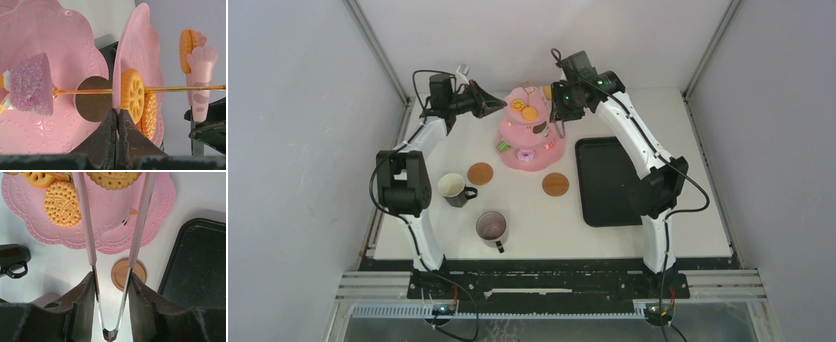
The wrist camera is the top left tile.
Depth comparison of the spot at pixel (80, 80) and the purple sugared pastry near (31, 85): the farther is the spot at pixel (80, 80).
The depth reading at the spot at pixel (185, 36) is 9.1 in.
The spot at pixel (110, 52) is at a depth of 23.5 in.
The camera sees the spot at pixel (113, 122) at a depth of 4.5 in.
